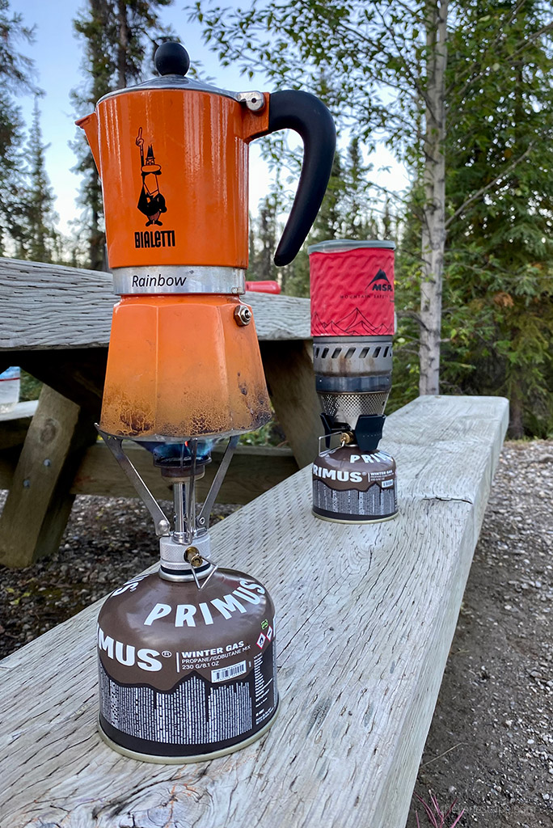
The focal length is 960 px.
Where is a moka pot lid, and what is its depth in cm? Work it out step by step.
Pixel: (175, 76)
Edges: (103, 96), (262, 96)
Size in the image = 262 - 103 = 159 px
Actual size ≈ 9.4 cm
Distance from the camera = focal length · actual size / size in the image = 960 · 9.4 / 159 = 56.8 cm
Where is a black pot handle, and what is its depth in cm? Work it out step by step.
Pixel: (312, 166)
Edges: (289, 264), (306, 93)
Size in the image = √((306 - 289)² + (264 - 93)²) = 172 px
Actual size ≈ 10.4 cm
Distance from the camera = focal length · actual size / size in the image = 960 · 10.4 / 172 = 58.0 cm
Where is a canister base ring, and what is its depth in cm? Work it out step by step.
Pixel: (185, 758)
Edges: (107, 745), (263, 735)
Size in the image = √((263 - 107)² + (745 - 735)²) = 156 px
Actual size ≈ 9.0 cm
Distance from the camera = focal length · actual size / size in the image = 960 · 9.0 / 156 = 55.4 cm
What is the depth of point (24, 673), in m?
0.650
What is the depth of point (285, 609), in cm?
75.1
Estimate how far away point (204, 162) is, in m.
0.558
